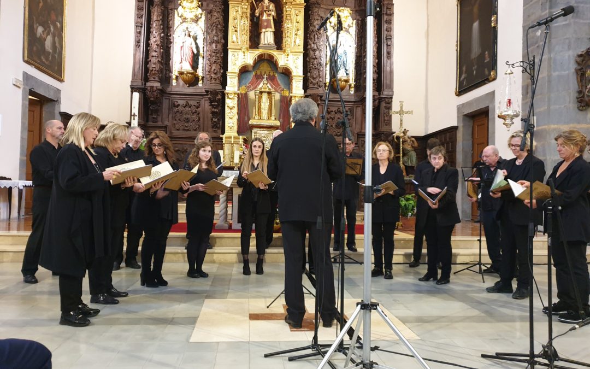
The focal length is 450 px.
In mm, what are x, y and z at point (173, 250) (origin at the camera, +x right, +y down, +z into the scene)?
(-1667, 899, 6156)

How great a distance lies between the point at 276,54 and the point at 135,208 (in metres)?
8.80

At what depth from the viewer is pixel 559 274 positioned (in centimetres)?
377

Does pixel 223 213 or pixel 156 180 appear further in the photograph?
pixel 223 213

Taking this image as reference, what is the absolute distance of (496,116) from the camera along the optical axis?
9367 millimetres

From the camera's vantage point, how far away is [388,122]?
40.4 ft

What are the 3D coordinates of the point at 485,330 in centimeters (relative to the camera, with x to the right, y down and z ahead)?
(144, 110, 339)

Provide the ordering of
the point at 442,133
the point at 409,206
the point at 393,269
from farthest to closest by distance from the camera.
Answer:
the point at 442,133
the point at 409,206
the point at 393,269

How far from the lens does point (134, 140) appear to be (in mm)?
5289

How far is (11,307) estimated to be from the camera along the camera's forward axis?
148 inches

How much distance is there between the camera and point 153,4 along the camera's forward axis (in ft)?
39.7

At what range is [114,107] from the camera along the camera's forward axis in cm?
1236

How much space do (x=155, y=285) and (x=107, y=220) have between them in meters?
1.34

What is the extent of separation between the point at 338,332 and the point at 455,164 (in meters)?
8.90

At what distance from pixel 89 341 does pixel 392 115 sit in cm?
1092

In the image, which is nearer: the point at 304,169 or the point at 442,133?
the point at 304,169

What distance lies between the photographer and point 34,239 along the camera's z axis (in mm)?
4574

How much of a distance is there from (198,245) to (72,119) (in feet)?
6.85

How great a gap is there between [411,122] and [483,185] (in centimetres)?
758

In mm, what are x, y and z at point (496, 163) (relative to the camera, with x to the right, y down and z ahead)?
(2593, -267, 5766)

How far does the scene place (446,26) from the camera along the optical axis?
1210 cm

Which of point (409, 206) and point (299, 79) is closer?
point (409, 206)

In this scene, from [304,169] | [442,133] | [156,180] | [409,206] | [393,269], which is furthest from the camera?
[442,133]
